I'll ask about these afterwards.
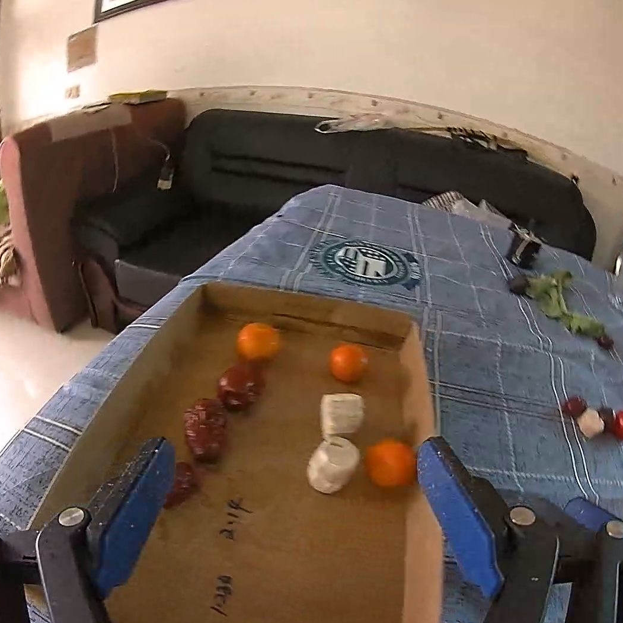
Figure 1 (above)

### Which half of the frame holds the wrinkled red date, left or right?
left

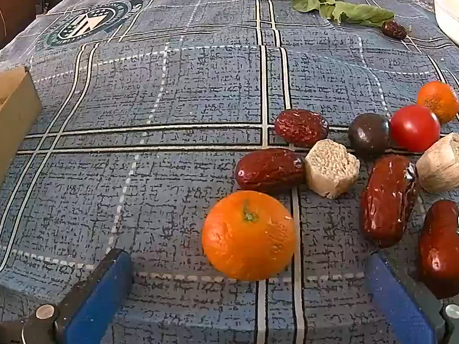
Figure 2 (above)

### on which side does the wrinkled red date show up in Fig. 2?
right

